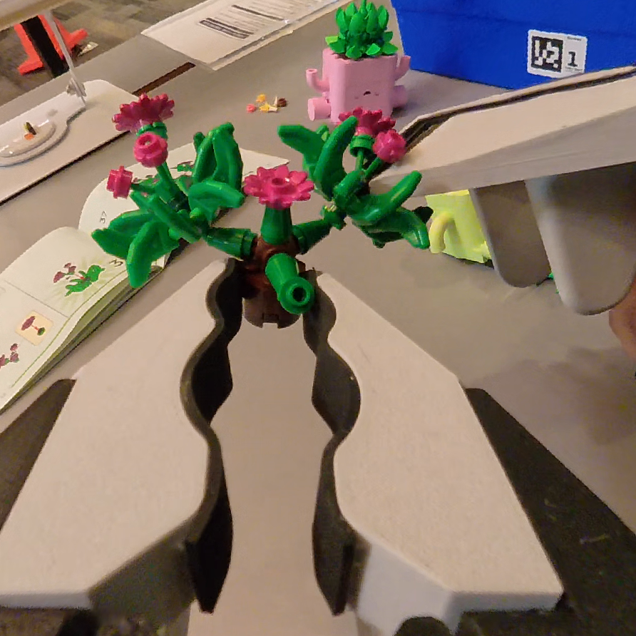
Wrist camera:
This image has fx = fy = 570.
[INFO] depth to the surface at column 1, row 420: 12 inches
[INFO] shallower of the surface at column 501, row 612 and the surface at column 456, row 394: The surface at column 501, row 612
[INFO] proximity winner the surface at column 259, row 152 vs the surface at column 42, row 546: The surface at column 42, row 546
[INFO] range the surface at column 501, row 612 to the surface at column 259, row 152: 17 inches
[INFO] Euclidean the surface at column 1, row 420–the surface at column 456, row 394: 12 inches
